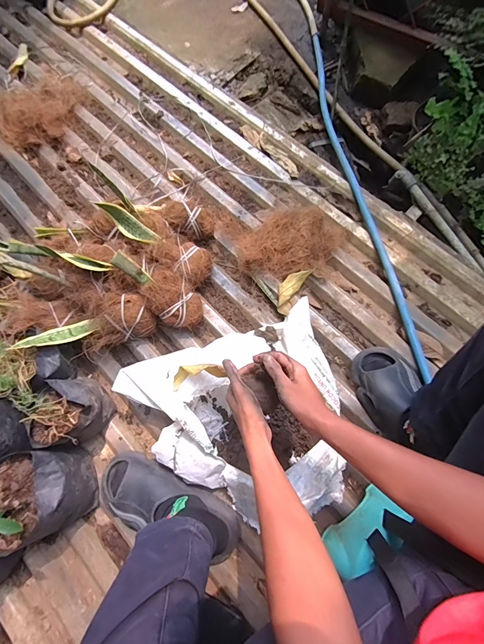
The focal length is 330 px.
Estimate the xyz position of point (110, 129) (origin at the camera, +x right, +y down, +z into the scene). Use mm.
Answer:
(-392, -577, 983)

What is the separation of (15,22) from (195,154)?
87.6cm

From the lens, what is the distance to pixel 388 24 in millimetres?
932

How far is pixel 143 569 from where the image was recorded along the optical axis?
1.403ft

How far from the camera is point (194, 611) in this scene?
396mm

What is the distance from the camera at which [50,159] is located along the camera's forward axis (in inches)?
36.85

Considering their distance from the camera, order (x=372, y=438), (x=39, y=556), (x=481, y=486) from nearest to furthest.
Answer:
(x=481, y=486) < (x=372, y=438) < (x=39, y=556)

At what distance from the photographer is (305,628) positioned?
0.996ft

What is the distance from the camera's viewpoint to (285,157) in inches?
35.67

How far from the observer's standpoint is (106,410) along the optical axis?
0.683 meters

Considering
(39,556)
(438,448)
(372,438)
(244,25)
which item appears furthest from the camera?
(244,25)

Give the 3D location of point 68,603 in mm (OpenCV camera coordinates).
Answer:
(-320, 521, 608)

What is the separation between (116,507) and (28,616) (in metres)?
0.250

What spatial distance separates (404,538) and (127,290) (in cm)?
64.8

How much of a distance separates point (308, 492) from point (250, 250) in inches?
20.56

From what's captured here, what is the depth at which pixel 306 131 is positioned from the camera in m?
0.989

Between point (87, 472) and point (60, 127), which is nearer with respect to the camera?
point (87, 472)

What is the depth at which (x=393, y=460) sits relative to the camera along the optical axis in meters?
0.405

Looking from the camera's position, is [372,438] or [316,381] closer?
[372,438]

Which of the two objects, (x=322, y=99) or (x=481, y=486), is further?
(x=322, y=99)

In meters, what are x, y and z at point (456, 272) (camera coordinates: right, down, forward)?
(0.504, -0.117, 0.772)

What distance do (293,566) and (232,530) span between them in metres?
0.298

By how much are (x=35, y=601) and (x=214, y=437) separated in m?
0.447
